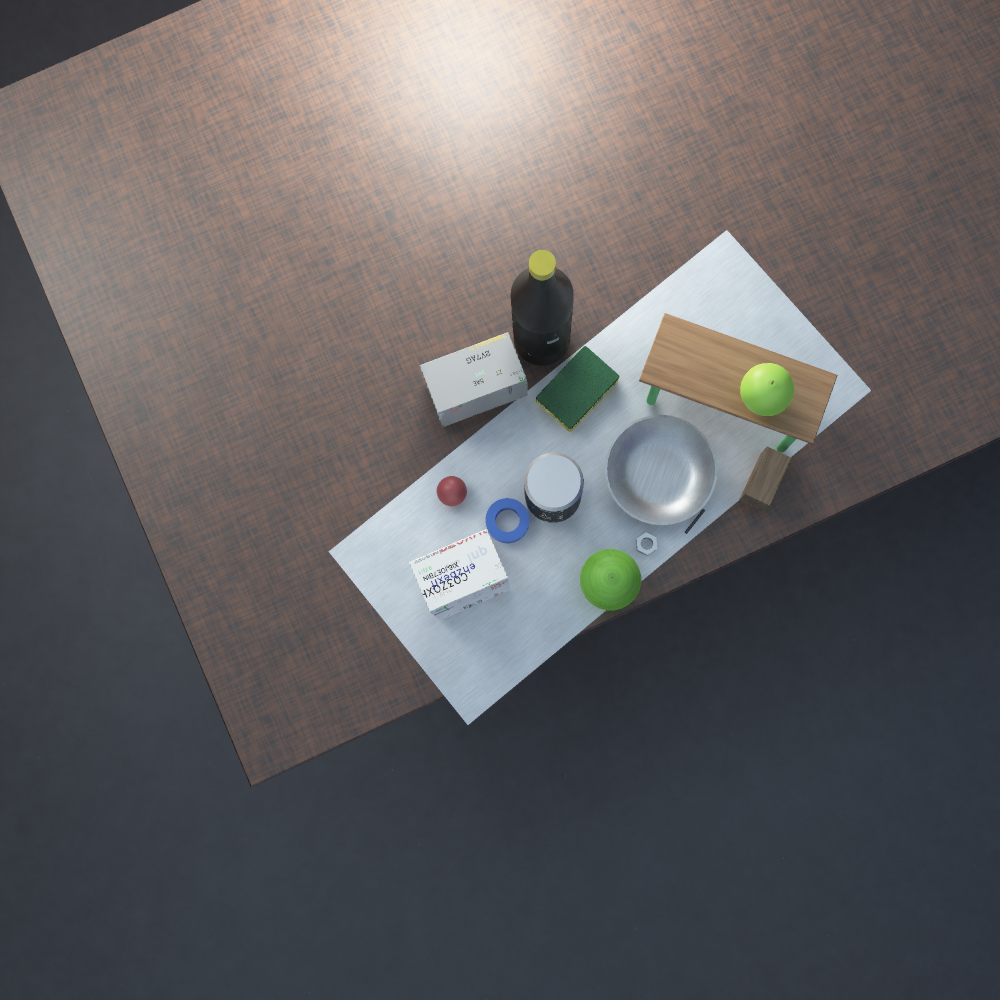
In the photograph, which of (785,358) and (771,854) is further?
(771,854)

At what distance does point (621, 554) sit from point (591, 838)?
1.094m

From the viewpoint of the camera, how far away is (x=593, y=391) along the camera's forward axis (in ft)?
5.538

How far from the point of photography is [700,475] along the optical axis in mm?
1680

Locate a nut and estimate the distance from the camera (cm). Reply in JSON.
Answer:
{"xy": [651, 539], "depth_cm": 166.8}

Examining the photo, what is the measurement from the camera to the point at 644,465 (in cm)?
169.2

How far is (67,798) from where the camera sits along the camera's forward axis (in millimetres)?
2579

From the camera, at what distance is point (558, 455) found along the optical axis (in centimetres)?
159.0

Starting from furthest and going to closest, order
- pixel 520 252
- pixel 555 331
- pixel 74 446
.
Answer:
1. pixel 74 446
2. pixel 520 252
3. pixel 555 331

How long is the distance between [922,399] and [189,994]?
1799 mm

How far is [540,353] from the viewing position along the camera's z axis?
1.661 m

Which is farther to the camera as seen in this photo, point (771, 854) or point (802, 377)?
point (771, 854)

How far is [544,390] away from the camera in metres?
1.690

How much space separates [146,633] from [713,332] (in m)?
1.502

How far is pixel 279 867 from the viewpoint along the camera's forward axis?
2.546 meters

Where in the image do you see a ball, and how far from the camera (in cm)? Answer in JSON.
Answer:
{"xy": [451, 491], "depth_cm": 165.8}

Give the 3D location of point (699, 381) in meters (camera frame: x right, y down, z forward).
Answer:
(0.248, -0.147, 1.595)

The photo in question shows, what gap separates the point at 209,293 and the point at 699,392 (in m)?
0.679

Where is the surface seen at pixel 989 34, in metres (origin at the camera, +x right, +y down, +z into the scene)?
(0.677, -0.643, 1.775)
